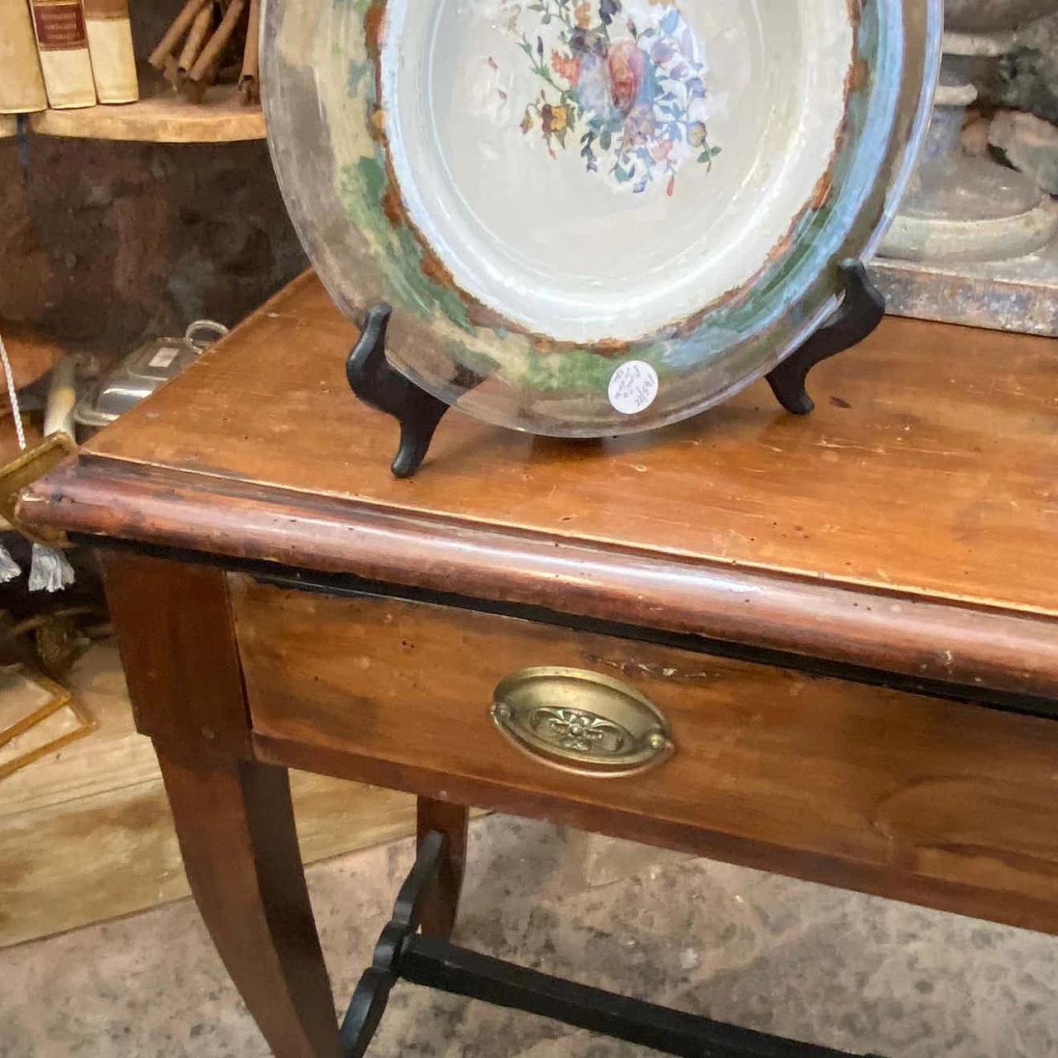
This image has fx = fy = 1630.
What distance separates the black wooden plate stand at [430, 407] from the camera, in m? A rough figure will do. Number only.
0.72
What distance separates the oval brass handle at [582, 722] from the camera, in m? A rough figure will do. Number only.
0.71
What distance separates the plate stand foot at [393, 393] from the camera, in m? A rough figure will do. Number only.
0.70
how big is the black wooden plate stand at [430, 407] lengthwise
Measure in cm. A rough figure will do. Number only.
23
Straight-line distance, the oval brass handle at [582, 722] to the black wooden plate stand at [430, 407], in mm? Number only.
153
